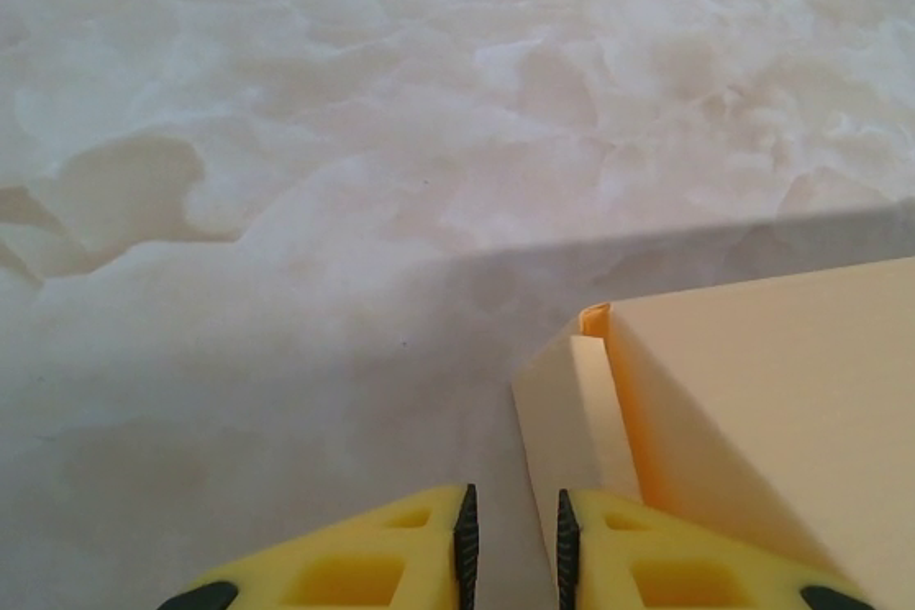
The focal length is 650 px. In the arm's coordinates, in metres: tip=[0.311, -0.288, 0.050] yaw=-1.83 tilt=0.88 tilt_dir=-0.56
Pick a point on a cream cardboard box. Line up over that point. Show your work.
Cream cardboard box: at (846, 418)
Going straight down, the gripper lands at: (455, 524)
Error right in the picture ≈ 0.060 m
Error up in the picture ≈ 0.017 m
Picture right, in the arm's axes = (cos(yaw), sin(yaw)) = (cos(-1.83), sin(-1.83)) = (-0.256, -0.967)
Picture up, in the arm's axes = (-sin(yaw), cos(yaw)) = (0.967, -0.256)
Move = error right × picture right + error up × picture up = 0.060 × (-0.256, -0.967) + 0.017 × (0.967, -0.256) = (0.001, -0.062) m
Goal = tip + move = (0.311, -0.288) + (0.001, -0.062) = (0.312, -0.350) m
Distance to move = √(0.001² + (-0.062)²) = 0.062 m
Lined up before the move (within 0.02 m)? 0.062 ≥ 0.02, so no
